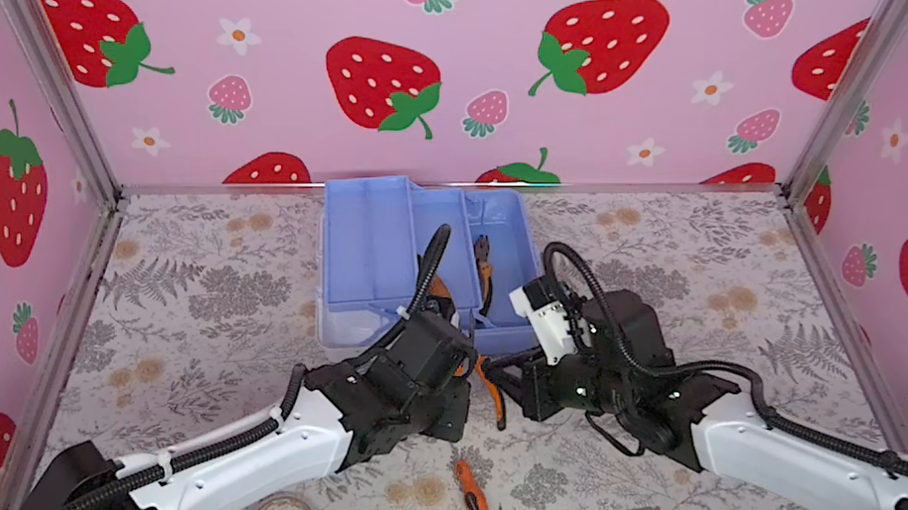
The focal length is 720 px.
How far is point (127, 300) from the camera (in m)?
1.096
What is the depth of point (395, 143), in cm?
120.6
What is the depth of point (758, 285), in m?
1.115
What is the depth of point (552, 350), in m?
0.773
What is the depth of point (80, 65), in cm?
109.0
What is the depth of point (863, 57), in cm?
106.3
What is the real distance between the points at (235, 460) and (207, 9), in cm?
74.1
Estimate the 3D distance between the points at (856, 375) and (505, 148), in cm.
61.7
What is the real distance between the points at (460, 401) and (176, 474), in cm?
34.6
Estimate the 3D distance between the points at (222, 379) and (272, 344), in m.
0.086
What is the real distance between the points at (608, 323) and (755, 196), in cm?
73.0
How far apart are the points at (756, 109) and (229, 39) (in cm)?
83.2
